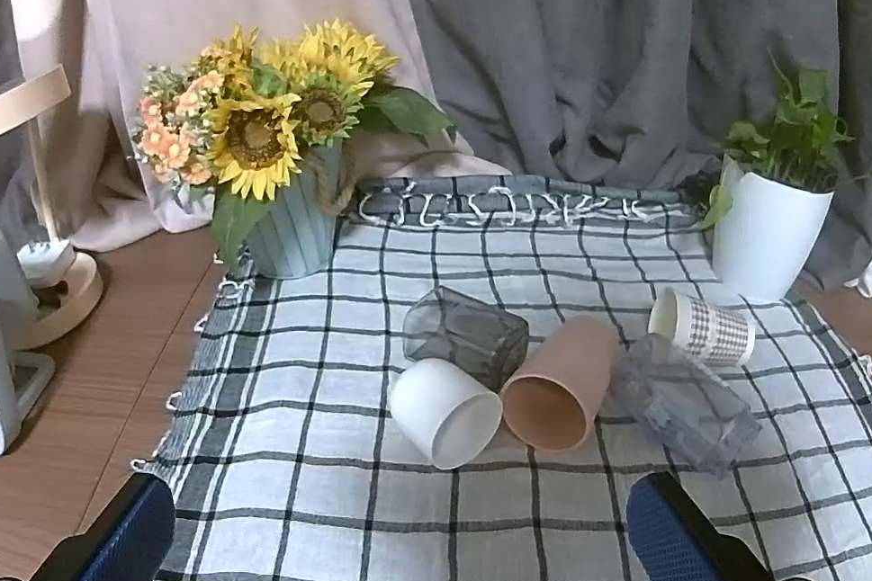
> If the white cup located at (439,406) were pushed straight away from the pink cup located at (579,381), which way would it move from the camera's view, right or left?
left
> If the white cup located at (439,406) started tipping sideways toward the pink cup located at (579,381), which side of the white cup located at (439,406), right or left as the camera sees it, would need a brace?
right
